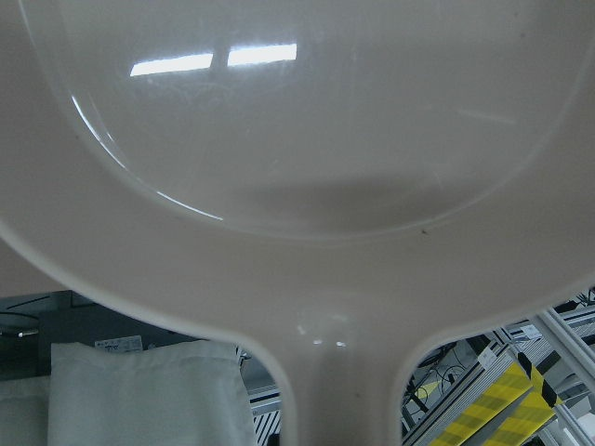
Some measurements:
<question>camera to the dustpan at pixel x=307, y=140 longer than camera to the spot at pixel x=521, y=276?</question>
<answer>yes</answer>
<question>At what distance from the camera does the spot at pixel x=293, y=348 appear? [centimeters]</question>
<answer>12.6 cm</answer>
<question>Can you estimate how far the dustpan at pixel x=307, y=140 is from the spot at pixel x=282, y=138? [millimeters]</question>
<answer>10 mm</answer>
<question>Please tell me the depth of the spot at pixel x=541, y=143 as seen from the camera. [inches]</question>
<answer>7.0 in</answer>
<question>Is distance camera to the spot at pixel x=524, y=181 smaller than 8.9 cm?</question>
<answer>no</answer>
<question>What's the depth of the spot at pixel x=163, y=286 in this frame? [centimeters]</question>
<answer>13.2 cm</answer>
